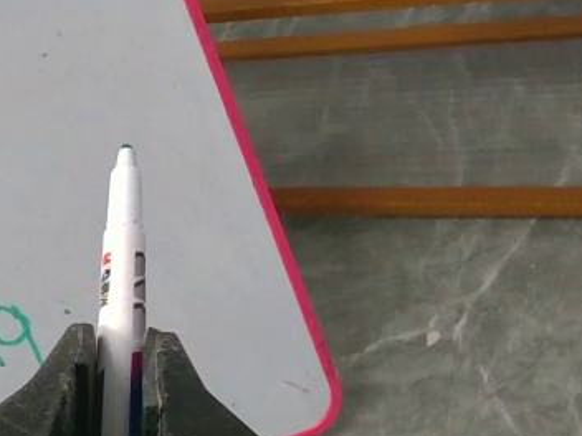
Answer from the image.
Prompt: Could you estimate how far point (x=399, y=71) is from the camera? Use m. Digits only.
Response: 0.616

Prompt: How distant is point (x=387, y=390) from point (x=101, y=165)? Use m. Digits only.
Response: 0.222

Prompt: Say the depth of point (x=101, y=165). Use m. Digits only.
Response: 0.348

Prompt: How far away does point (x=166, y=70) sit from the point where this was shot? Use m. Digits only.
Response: 0.347

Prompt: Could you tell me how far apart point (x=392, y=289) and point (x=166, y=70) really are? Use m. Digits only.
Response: 0.224

